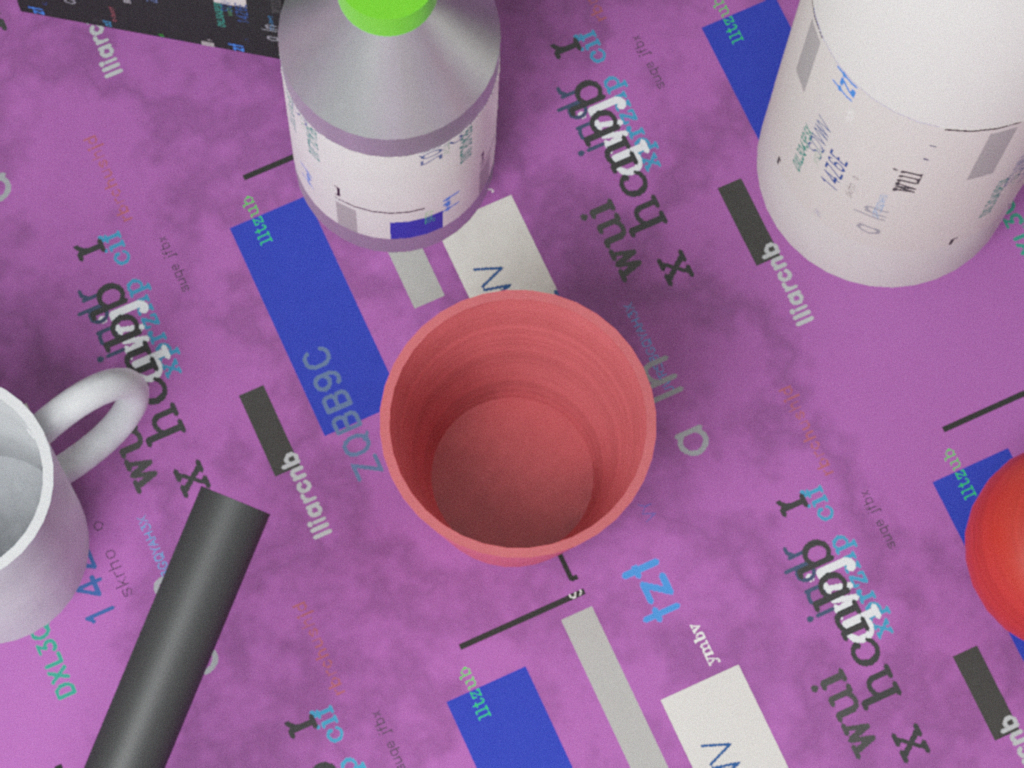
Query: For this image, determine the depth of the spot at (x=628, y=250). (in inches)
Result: 39.8 inches
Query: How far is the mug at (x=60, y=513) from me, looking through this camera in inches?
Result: 35.8 inches
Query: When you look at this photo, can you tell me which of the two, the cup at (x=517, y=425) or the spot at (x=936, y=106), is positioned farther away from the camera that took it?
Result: the cup at (x=517, y=425)
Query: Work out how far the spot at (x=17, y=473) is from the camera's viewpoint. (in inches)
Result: 38.6 inches
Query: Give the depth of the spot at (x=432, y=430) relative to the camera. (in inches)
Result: 38.4 inches
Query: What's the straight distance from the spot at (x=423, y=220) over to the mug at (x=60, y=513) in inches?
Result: 6.3 inches
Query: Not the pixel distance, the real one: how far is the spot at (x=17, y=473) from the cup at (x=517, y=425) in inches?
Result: 6.5 inches
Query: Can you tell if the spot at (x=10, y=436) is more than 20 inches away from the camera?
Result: yes
